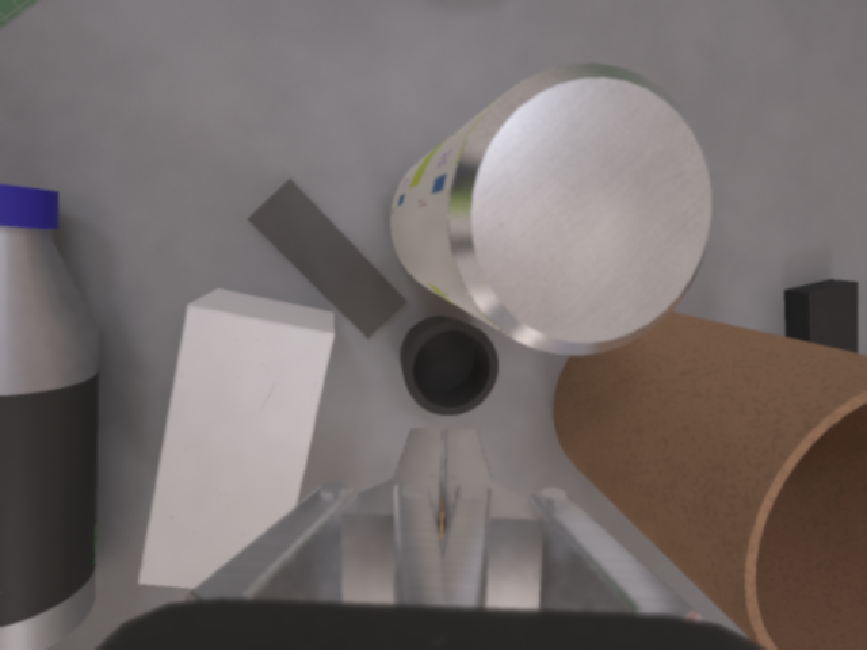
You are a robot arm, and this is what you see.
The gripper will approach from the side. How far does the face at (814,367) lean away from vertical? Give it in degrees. 0°.
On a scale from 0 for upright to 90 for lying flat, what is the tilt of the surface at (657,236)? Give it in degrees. 90°.
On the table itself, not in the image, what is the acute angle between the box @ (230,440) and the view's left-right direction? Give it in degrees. 76°.
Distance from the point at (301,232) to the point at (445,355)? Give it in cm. 8 cm.
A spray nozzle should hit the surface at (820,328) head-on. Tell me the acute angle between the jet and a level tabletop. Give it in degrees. 90°.
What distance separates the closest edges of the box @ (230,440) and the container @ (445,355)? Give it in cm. 3 cm.
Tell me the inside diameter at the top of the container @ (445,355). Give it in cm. 3 cm.
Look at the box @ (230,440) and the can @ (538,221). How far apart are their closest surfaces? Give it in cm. 4 cm.
